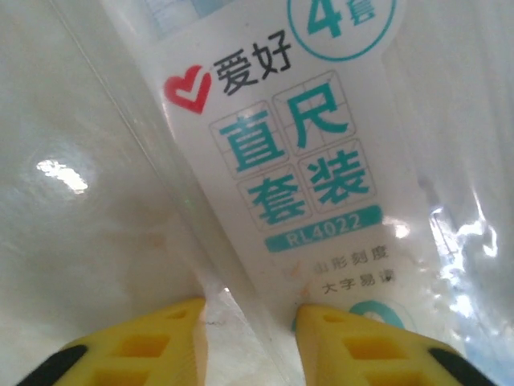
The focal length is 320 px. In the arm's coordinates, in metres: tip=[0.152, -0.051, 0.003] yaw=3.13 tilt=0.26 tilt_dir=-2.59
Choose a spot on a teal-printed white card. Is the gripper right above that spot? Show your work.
Teal-printed white card: pixel (305, 153)
Where the gripper would land: (254, 311)
Error right in the picture ≈ 0.011 m
Error up in the picture ≈ 0.047 m
Picture right, in the arm's axes = (cos(yaw), sin(yaw)) = (cos(3.13), sin(3.13)) = (-1.000, 0.012)
Picture up, in the arm's axes = (-sin(yaw), cos(yaw)) = (-0.012, -1.000)
Move = error right × picture right + error up × picture up = 0.011 × (-1.000, 0.012) + 0.047 × (-0.012, -1.000) = (-0.012, -0.047) m
Goal = tip + move = (0.152, -0.051) + (-0.012, -0.047) = (0.140, -0.098) m
Distance to move = √((-0.012)² + (-0.047)²) = 0.049 m
Lined up (within 0.02 m)? 0.049 ≥ 0.02, so no
